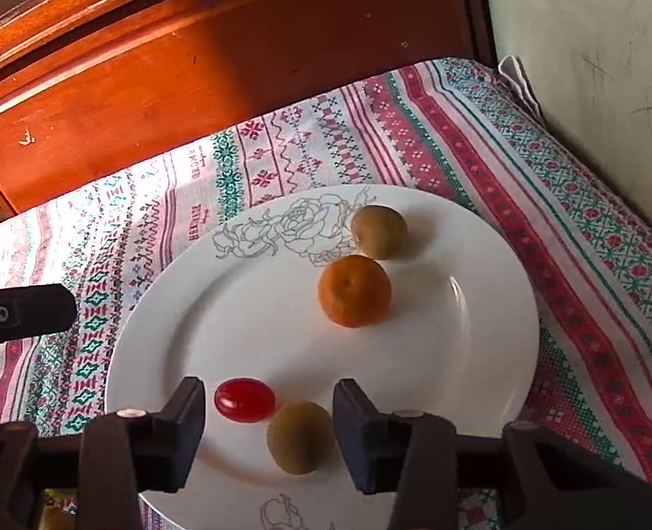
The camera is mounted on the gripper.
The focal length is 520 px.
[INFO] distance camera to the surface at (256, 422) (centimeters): 21.8
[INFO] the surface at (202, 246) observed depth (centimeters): 29.9
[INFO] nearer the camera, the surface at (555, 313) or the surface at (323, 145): surface at (555, 313)
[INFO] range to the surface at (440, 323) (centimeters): 23.0
